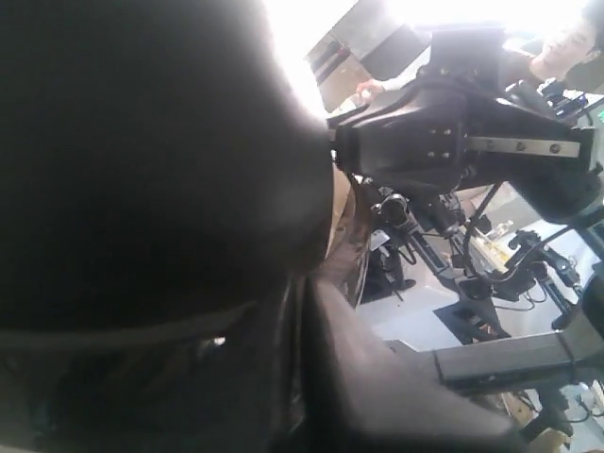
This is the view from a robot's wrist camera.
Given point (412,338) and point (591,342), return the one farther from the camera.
I'd go with point (412,338).
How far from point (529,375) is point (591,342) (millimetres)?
Just about 73mm.
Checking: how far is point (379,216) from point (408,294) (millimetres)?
Roughly 400mm in a straight line.
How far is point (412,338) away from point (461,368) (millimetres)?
They're about 947mm apart.
